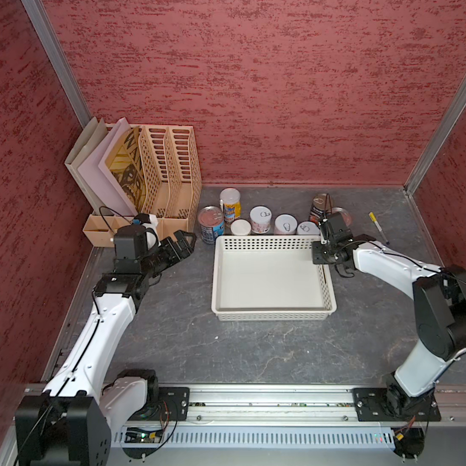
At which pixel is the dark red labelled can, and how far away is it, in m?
(321, 202), 1.048 m
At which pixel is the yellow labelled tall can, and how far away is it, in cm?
(229, 197), 101.1 cm
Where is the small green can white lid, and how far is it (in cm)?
(306, 228), 103.0 cm
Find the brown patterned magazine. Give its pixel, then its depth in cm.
(124, 163), 99.0 cm
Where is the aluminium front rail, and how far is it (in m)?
(229, 404), 0.769 m
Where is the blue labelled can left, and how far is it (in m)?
(210, 219), 0.990 m
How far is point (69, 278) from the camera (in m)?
0.96
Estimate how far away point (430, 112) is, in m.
1.02
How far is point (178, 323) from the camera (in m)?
0.89
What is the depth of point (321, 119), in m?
1.03
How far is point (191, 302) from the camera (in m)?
0.93
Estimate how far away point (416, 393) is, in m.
0.62
